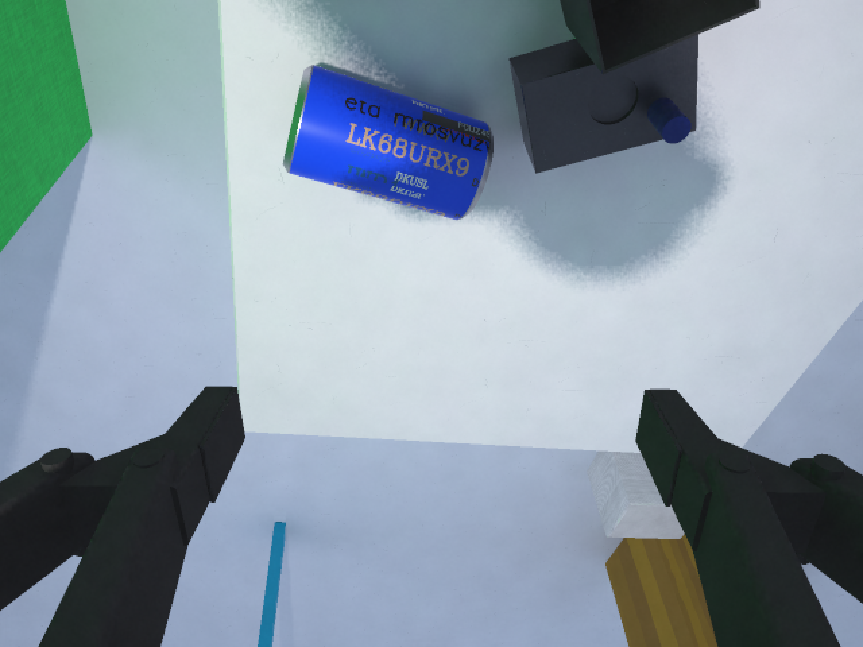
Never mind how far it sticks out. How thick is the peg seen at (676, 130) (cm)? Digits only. 1.7
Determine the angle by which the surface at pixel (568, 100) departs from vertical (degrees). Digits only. 90
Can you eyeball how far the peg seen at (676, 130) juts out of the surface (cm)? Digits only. 2.7
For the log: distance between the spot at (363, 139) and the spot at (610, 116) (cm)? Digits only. 15.4
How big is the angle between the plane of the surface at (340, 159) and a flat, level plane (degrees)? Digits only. 3
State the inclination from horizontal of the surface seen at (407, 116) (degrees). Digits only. 63
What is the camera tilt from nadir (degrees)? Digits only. 42
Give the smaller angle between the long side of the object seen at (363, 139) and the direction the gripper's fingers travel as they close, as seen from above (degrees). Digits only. 20
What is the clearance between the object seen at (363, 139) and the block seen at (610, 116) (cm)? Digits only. 2.2
